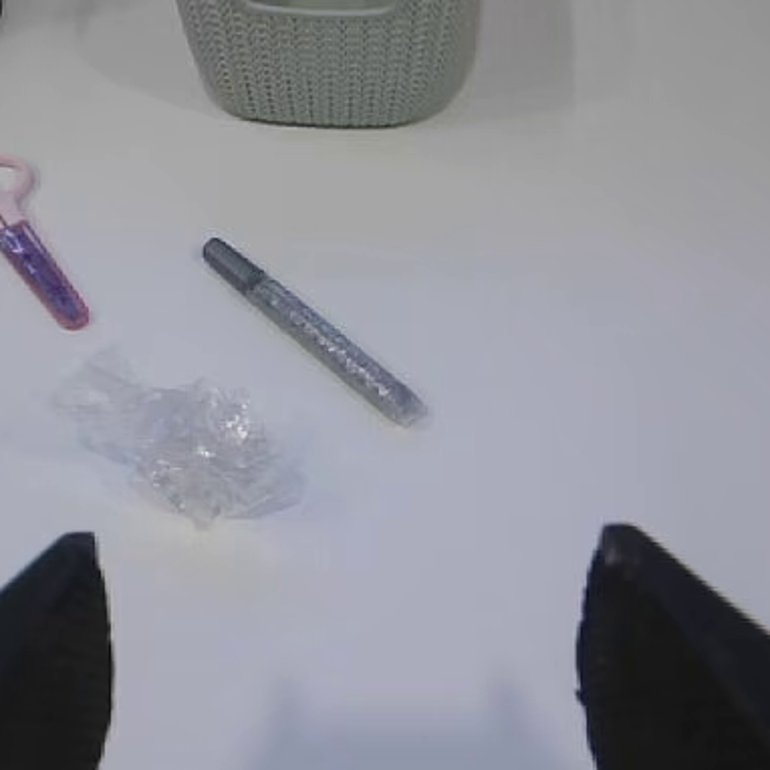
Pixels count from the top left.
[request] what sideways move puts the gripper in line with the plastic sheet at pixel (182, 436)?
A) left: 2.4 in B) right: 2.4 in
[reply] A
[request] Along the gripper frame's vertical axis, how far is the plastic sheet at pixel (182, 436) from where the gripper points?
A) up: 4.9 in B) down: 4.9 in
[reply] B
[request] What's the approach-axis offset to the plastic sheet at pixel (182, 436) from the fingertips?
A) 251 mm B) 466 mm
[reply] A
